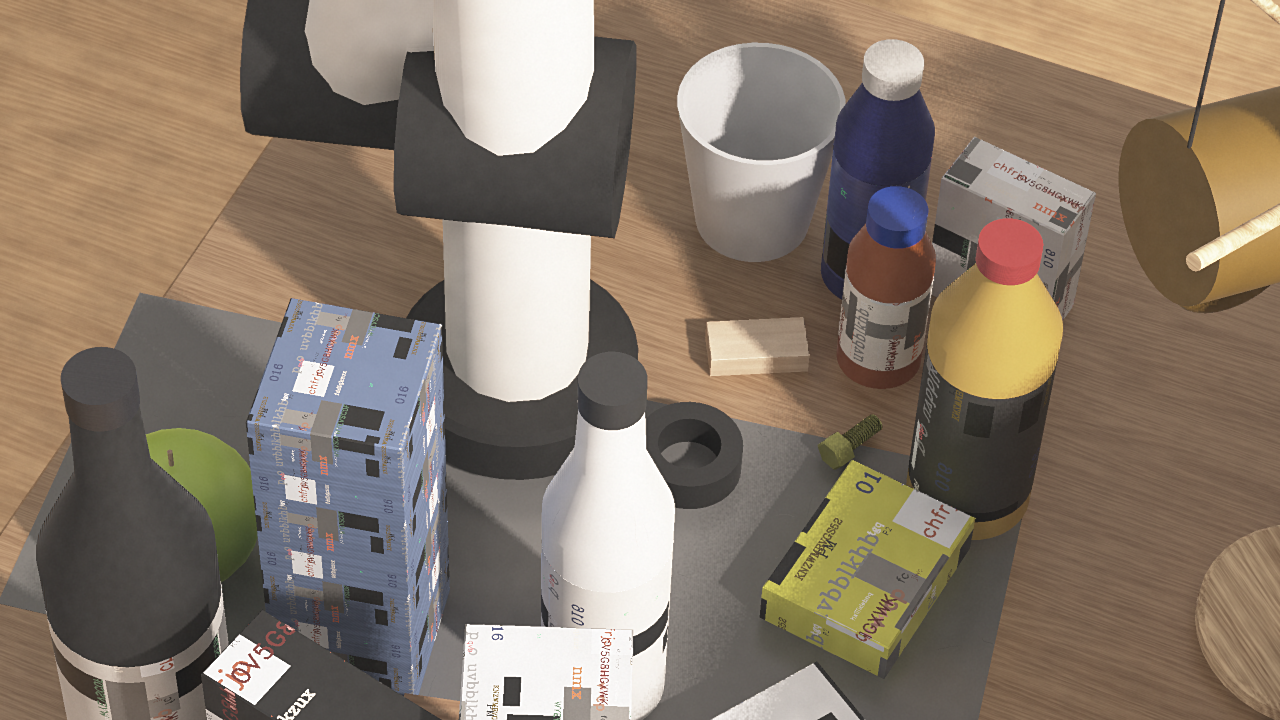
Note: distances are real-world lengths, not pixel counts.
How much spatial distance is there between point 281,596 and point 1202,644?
0.449 metres

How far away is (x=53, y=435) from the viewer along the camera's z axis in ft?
9.213

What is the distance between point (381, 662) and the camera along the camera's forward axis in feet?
5.050

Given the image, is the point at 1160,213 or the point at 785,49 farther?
the point at 785,49

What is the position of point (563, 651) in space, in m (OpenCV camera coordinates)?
(-0.031, 0.120, 1.344)

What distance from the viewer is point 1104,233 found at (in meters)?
1.774

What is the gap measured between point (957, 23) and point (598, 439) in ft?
5.928

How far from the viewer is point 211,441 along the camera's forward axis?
1.582m

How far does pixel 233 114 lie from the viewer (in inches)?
120.19

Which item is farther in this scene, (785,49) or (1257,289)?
(785,49)

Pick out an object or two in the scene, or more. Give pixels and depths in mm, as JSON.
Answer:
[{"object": "bottle", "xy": [126, 562], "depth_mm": 1360}]

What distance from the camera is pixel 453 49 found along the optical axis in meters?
1.447

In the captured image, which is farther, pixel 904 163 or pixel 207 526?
pixel 904 163

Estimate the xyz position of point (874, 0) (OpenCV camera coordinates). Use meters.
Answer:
(0.227, -0.348, 3.172)

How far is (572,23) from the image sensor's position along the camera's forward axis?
1434mm

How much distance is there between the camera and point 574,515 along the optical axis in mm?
1449

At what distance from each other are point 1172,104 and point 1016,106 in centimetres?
8.8

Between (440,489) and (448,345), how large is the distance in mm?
141
